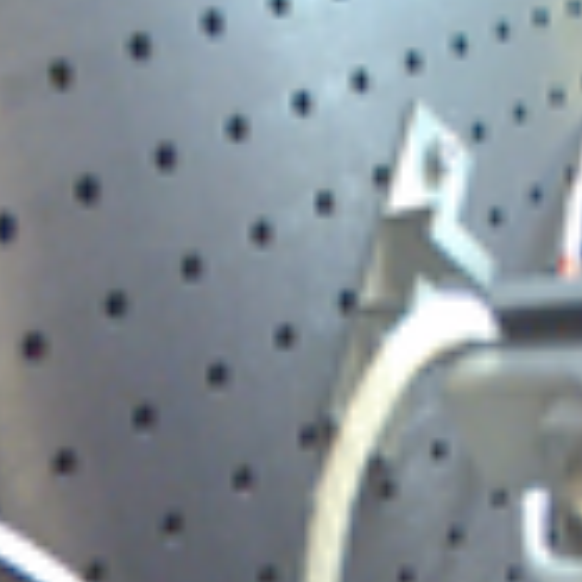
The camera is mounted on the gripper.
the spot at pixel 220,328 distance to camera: 25.1 cm
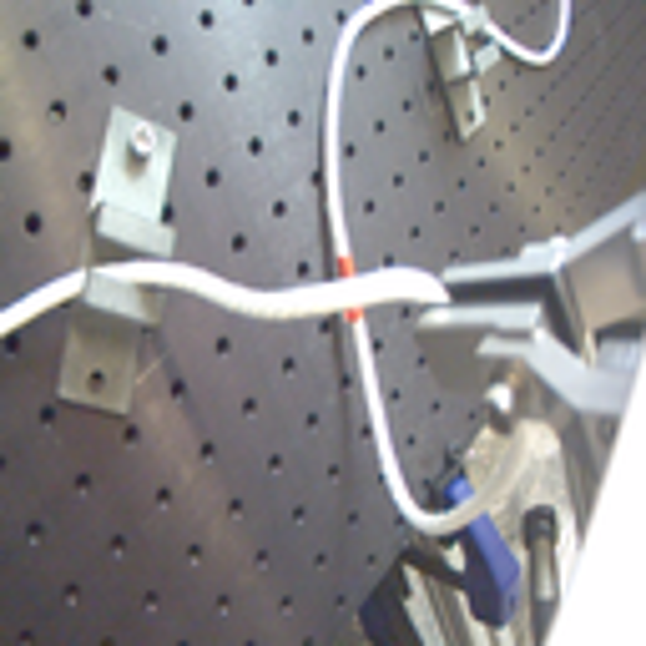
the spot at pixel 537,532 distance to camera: 60.2 cm
